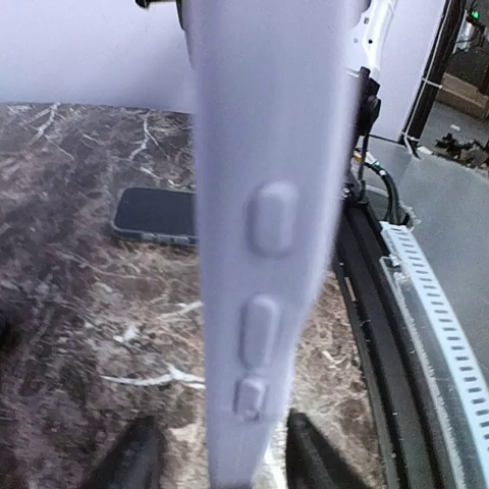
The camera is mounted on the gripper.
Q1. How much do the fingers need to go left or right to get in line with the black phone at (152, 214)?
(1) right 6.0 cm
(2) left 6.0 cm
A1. (2) left 6.0 cm

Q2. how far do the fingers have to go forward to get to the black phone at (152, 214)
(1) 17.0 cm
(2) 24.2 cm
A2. (2) 24.2 cm

